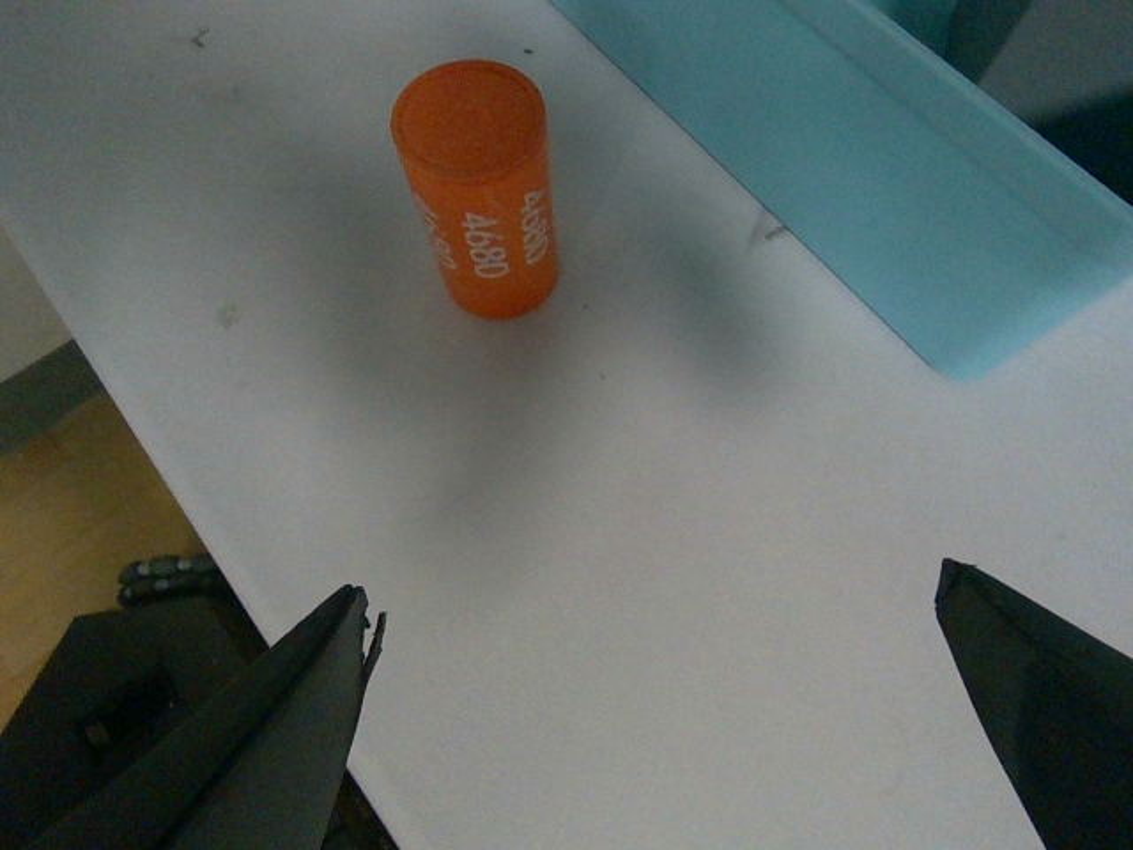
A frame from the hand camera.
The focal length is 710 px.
(1) Could you tell me whether the cylinder would fit into a gap 0.075 meters wide?
Options: Yes | No
Solution: Yes
(2) Tell me the actual length of the cylinder.
Options: 0.184 meters | 0.021 meters | 0.043 meters | 0.089 meters
Solution: 0.089 meters
(3) depth of the cylinder
Options: 0.437 meters | 0.201 meters
Solution: 0.201 meters
